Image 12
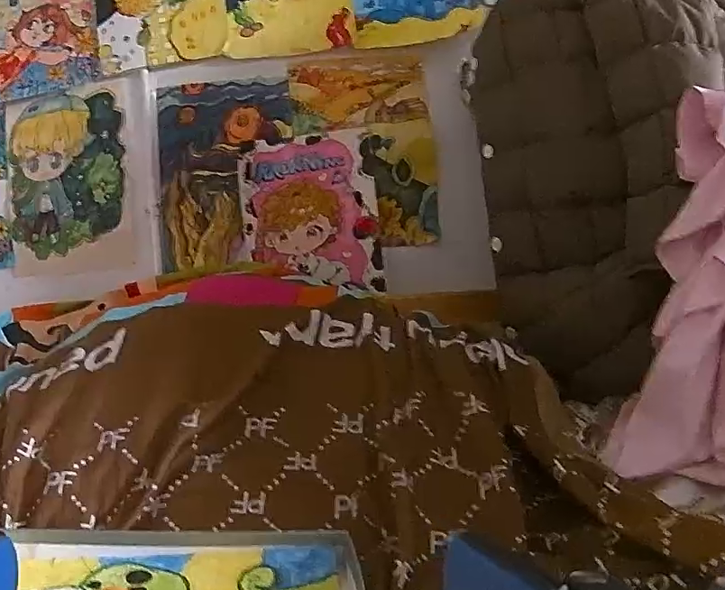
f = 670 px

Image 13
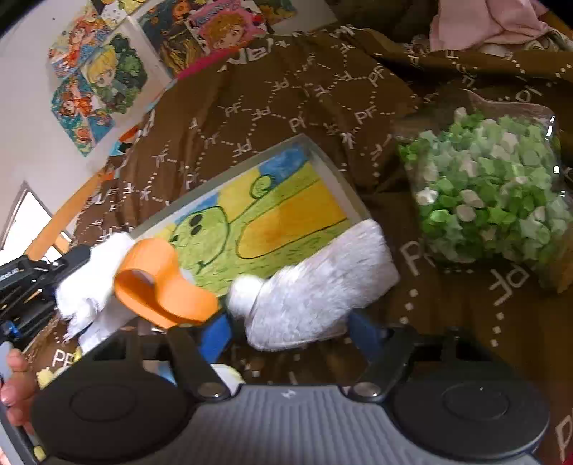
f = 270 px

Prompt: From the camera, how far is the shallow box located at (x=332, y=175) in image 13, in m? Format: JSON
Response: {"answer_m": 0.25}

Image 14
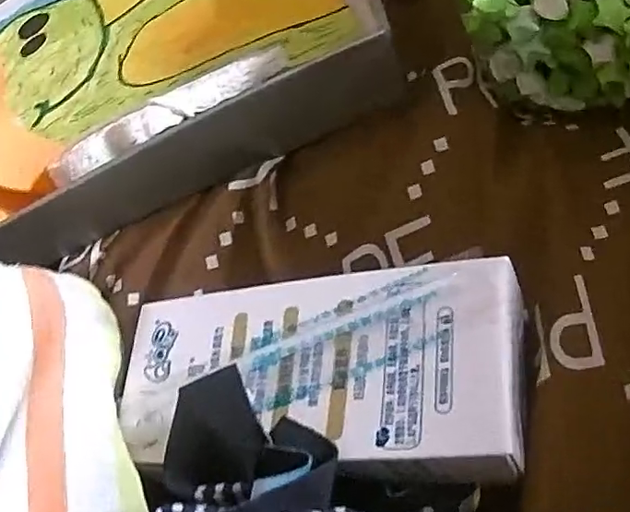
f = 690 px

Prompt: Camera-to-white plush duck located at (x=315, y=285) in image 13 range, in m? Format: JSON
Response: {"answer_m": 0.14}

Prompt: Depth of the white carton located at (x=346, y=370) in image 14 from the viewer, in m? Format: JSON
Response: {"answer_m": 0.17}

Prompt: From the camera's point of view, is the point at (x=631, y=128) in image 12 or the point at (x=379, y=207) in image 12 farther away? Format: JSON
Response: {"answer": "point at (x=379, y=207) in image 12"}

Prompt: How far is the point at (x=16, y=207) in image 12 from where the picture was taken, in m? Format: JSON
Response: {"answer_m": 1.22}

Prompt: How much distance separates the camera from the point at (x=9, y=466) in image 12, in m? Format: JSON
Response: {"answer_m": 0.64}

